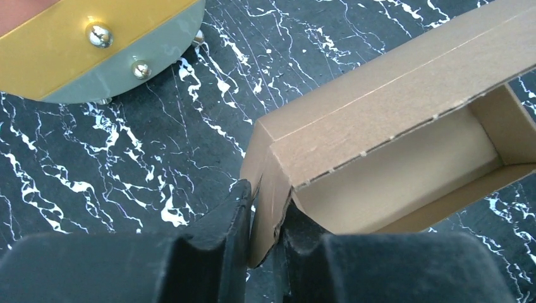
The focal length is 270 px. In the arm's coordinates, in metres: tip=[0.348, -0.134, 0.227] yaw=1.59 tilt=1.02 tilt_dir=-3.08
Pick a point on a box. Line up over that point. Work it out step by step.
Box: pixel (404, 168)
Spot straight below the gripper: (272, 190)
Offset right in the image ≈ 0.167 m
Offset up in the image ≈ 0.026 m
Image right, in the arm's axes = (cos(yaw), sin(yaw)) = (cos(1.59), sin(1.59)) = (-0.019, 1.000)
Image up, in the arm's axes = (-sin(yaw), cos(yaw)) = (-1.000, -0.019)
Move = offset right · image right + offset up · image up = 0.167 · (-0.019, 1.000) + 0.026 · (-1.000, -0.019) = (-0.029, 0.167) m
Target = tip + move = (0.348, -0.134) + (-0.029, 0.167) = (0.319, 0.033) m
Length of the move = √((-0.029)² + 0.167²) = 0.169 m
Lined up already (within 0.02 m)? 0.169 ≥ 0.02, so no
